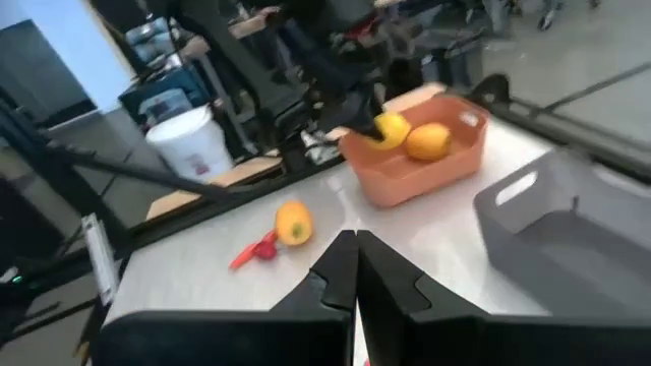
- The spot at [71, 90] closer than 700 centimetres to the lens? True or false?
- true
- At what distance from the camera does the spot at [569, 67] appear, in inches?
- approximately 91 inches
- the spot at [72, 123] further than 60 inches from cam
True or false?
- true
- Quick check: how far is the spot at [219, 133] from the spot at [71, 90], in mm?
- approximately 2584 millimetres
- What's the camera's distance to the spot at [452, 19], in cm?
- approximately 346 centimetres
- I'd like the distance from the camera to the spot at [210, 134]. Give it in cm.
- approximately 242 centimetres
